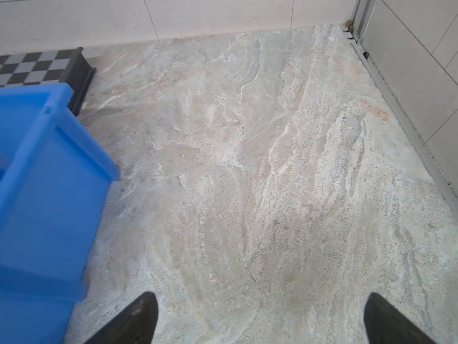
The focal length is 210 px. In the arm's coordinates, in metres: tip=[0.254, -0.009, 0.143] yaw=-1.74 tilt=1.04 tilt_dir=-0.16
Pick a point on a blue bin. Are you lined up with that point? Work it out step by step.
Blue bin: at (39, 172)
Spot straight below the gripper: (259, 314)
Error right in the picture ≈ -0.203 m
Error up in the picture ≈ 0.105 m
Picture right, in the arm's axes = (cos(yaw), sin(yaw)) = (cos(-1.74), sin(-1.74)) = (-0.168, -0.986)
Picture up, in the arm's axes = (-sin(yaw), cos(yaw)) = (0.986, -0.168)
Move = error right · picture right + error up · picture up = -0.203 · (-0.168, -0.986) + 0.105 · (0.986, -0.168) = (0.138, 0.183) m
Target = tip + move = (0.254, -0.009) + (0.138, 0.183) = (0.392, 0.174) m
Distance to move = √(0.138² + 0.183²) = 0.229 m
Lined up (within 0.02 m)? 0.229 ≥ 0.02, so no
